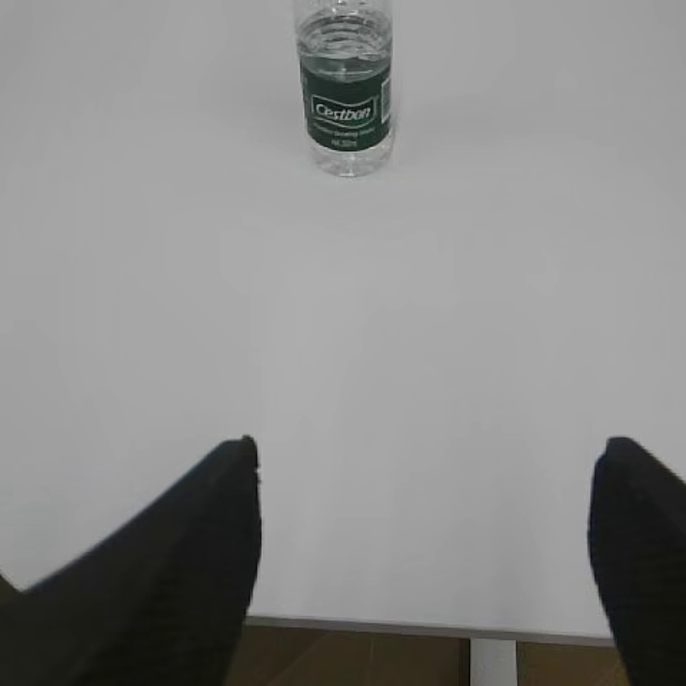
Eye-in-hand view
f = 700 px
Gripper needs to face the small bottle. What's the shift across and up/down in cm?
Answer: 3.9cm left; 5.3cm up
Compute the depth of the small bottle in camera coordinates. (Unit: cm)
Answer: around 41.5cm
